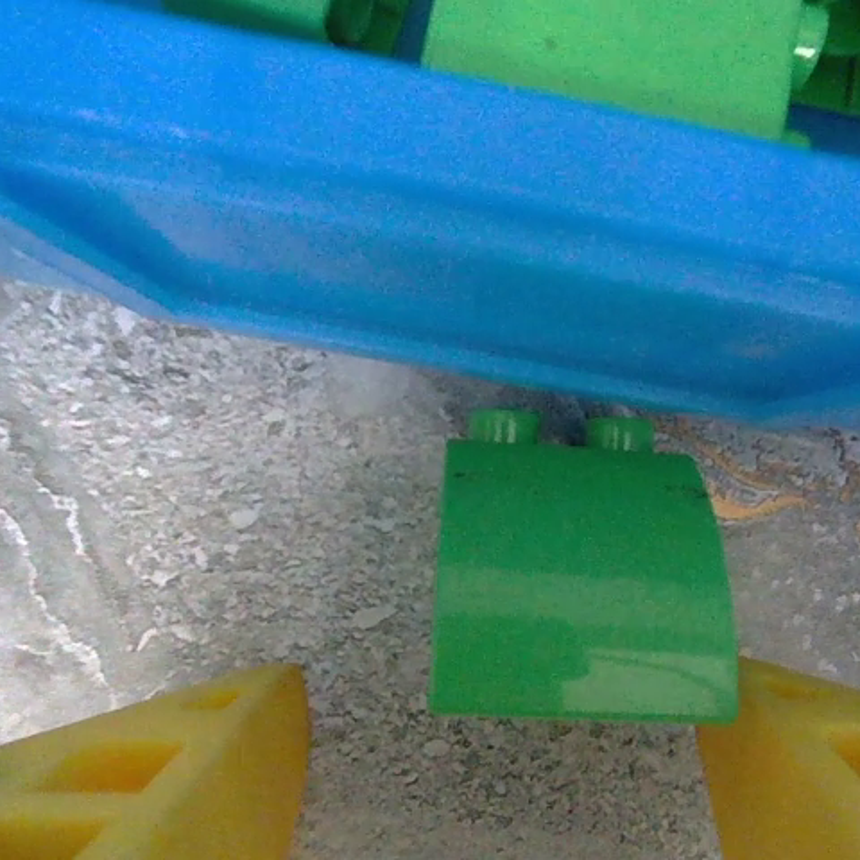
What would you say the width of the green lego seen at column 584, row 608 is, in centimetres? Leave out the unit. 3.1
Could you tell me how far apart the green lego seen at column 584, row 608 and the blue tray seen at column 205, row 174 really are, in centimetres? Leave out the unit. 5.3
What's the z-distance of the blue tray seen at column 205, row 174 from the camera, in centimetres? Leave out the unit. 4.9
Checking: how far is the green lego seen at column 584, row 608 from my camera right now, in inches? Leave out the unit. 2.9
